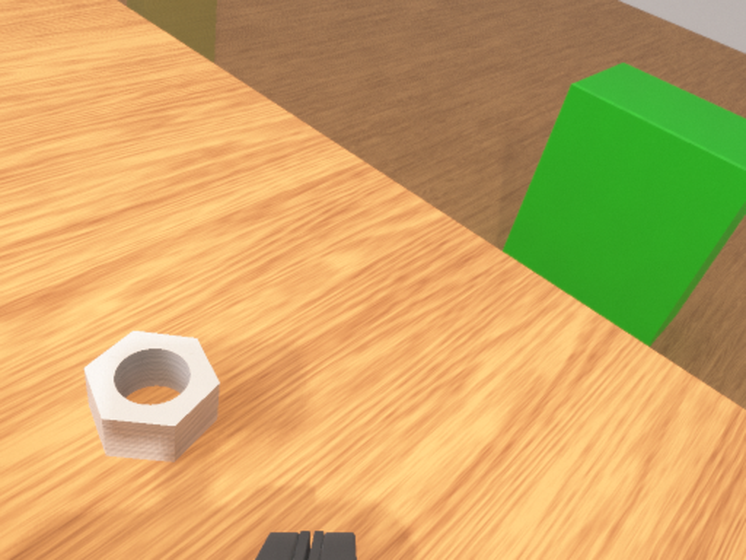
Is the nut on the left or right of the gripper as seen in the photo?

I'm going with left.

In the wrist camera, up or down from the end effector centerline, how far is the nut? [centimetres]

Go 2 centimeters up.

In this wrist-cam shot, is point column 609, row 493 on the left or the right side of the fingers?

Right, no doubt.

